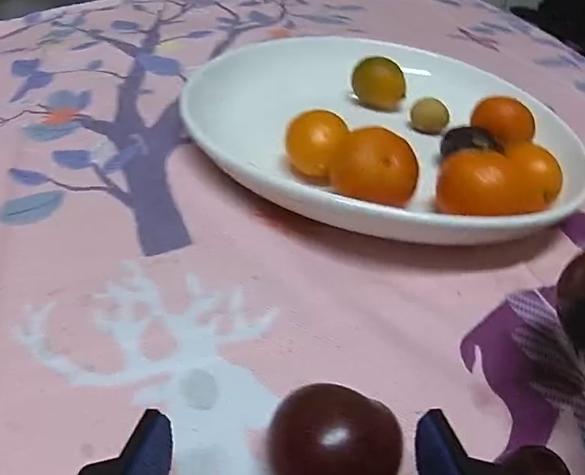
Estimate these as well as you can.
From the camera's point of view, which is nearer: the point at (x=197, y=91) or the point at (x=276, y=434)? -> The point at (x=276, y=434)
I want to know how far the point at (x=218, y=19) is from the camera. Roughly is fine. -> Roughly 48 cm
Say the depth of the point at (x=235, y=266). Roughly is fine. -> Roughly 21 cm
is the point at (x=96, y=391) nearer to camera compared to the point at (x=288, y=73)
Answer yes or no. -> Yes
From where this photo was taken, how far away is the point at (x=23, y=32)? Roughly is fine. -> Roughly 46 cm
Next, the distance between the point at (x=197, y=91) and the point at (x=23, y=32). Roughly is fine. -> Roughly 34 cm
